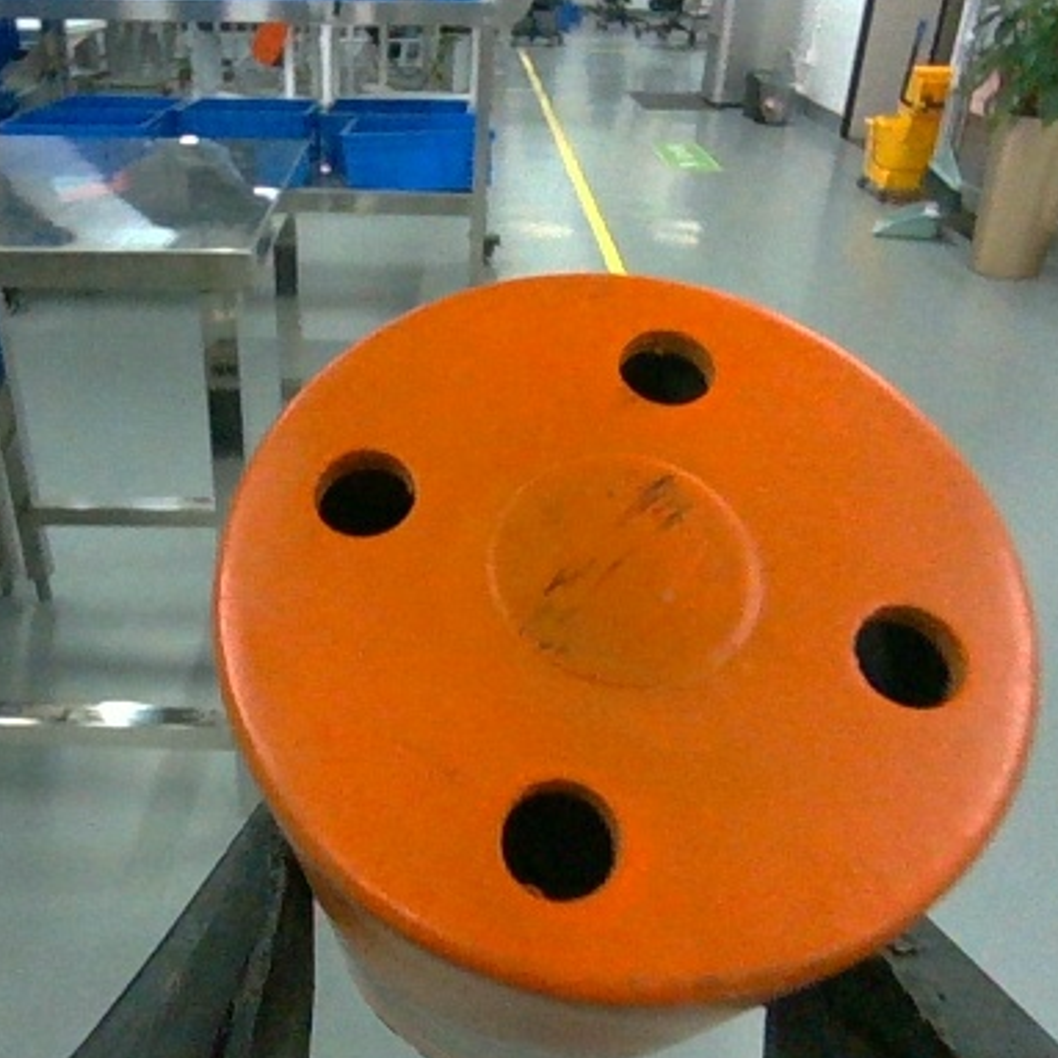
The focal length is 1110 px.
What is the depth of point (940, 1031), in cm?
7.2
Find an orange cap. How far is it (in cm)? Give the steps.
Position in the image: (625, 664)
Edge pixels: (219, 642), (1031, 642)
Size in the image = 1031 - 219 = 812 px
Real size ~ 4.7 cm
Depth = focal length * real size / size in the image = 1110 * 4.7 / 812 = 6.4 cm
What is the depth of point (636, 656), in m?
0.06
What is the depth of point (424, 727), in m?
0.06
